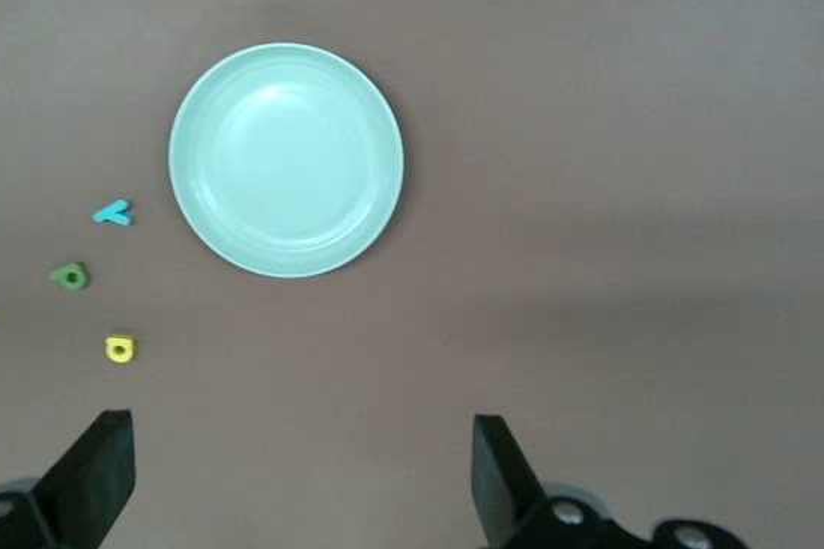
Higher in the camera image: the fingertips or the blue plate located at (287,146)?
The blue plate located at (287,146)

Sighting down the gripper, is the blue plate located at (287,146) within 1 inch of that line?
No

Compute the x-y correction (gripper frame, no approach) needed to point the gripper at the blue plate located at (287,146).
3.7 centimetres to the left, 7.9 centimetres up

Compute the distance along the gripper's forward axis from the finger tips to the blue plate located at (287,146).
35.3 centimetres

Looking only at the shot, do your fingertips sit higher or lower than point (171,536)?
Higher

